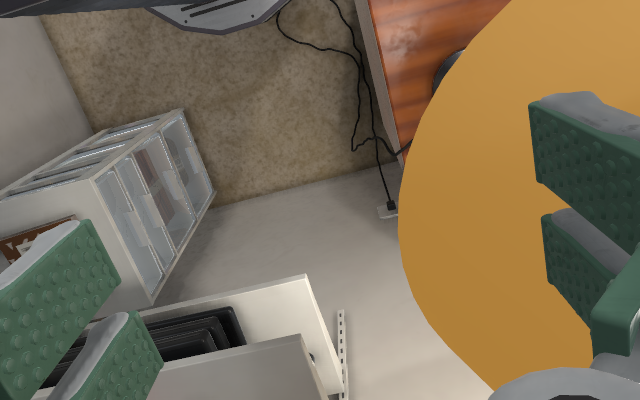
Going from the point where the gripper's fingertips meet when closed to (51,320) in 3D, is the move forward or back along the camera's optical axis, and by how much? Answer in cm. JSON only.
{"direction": "back", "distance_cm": 2.4}

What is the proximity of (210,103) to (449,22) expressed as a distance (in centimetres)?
104.5

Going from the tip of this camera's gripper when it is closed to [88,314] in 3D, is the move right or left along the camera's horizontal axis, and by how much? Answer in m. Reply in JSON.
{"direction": "left", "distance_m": 0.057}

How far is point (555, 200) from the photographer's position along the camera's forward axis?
0.260 m

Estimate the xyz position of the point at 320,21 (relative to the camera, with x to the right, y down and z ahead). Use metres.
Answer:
(0.002, -0.605, 1.628)

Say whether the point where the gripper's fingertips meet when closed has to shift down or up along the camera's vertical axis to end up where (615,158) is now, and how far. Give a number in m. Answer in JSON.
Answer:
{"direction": "up", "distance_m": 0.020}

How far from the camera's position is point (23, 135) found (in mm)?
1425

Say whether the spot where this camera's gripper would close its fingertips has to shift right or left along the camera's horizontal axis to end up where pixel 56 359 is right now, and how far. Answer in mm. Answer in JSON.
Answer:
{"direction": "left", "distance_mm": 58}

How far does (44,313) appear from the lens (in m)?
0.102

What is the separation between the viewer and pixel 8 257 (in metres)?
1.122

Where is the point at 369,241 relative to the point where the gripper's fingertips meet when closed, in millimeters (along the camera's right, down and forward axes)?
(134, 100, 1182)

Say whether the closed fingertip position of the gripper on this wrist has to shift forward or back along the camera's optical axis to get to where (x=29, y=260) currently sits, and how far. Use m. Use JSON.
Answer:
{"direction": "back", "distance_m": 0.023}

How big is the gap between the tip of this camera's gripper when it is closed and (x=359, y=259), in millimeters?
1124

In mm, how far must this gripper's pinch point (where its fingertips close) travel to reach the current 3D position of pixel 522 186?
195

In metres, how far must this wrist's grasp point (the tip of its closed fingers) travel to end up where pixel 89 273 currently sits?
0.059

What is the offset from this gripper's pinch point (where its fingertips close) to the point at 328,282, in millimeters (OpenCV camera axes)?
(20, 190, 1052)

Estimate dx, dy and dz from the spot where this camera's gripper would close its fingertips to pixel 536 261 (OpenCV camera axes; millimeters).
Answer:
(119, 21, 138)

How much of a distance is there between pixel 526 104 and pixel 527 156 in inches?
1.43

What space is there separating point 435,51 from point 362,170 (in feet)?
2.966

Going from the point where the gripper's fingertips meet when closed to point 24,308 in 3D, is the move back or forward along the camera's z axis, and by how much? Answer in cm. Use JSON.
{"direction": "back", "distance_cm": 3.0}
